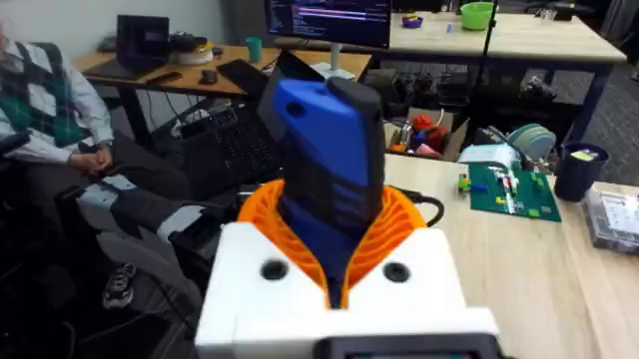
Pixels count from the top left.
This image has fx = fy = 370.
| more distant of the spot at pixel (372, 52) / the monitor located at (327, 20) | spot at pixel (372, 52) |
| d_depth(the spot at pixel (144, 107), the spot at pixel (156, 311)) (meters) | 1.08 |
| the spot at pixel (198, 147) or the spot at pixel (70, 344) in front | spot at pixel (198, 147) |
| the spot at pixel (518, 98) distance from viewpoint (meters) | 2.05 |
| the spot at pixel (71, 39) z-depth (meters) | 2.00 |
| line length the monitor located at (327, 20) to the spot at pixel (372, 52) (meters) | 0.59 |
